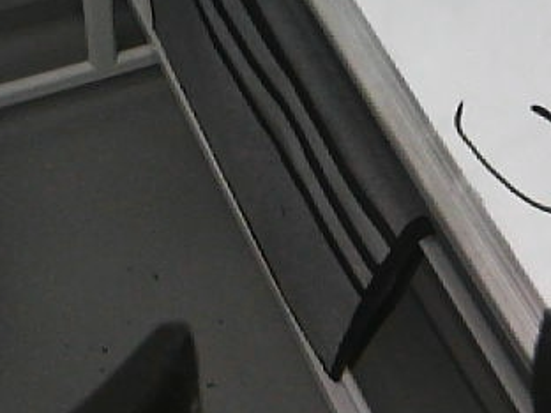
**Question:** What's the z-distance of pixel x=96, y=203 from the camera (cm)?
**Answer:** Roughly 127.3 cm.

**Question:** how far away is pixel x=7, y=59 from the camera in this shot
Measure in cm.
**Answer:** The camera is 132.5 cm from pixel x=7, y=59.

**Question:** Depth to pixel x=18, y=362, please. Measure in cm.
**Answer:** Maybe 117.0 cm.

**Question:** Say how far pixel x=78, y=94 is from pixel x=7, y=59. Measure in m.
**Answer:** Estimated: 0.110 m.

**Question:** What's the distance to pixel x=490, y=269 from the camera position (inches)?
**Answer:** Close to 13.8 in.

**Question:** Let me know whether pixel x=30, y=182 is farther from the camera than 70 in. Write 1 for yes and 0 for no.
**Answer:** 0

